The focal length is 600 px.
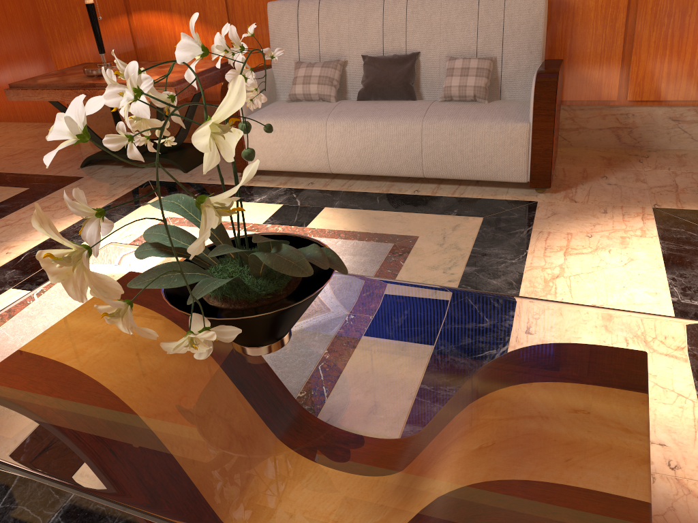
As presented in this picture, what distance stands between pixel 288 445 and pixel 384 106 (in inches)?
99.5

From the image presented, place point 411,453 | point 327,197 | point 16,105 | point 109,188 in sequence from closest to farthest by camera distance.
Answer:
point 411,453 → point 327,197 → point 109,188 → point 16,105

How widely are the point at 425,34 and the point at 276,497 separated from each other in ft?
9.43

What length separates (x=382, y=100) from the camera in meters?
3.39

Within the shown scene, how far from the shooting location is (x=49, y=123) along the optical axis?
211 inches

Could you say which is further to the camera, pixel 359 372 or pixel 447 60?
pixel 447 60

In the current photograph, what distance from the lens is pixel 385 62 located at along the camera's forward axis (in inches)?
131

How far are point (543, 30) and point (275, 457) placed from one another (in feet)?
9.22

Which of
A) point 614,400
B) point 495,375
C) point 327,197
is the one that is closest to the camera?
point 614,400

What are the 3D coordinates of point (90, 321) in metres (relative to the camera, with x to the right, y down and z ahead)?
(-0.58, 0.19, 1.35)

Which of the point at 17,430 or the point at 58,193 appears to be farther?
the point at 58,193

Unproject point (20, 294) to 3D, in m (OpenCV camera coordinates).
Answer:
(-1.38, 0.24, 2.53)

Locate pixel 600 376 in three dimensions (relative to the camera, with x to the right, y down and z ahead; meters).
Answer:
(0.43, 0.24, 1.04)

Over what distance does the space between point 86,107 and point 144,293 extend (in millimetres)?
678

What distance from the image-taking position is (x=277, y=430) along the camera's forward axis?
993 mm

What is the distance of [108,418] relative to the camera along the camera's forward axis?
1053 millimetres

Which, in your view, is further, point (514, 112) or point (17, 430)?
point (514, 112)

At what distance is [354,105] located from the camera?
332 centimetres

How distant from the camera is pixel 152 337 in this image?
778mm

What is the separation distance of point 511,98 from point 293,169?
4.12ft

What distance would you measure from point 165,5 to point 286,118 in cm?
147

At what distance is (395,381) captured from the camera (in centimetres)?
108

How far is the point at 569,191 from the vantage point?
119 inches
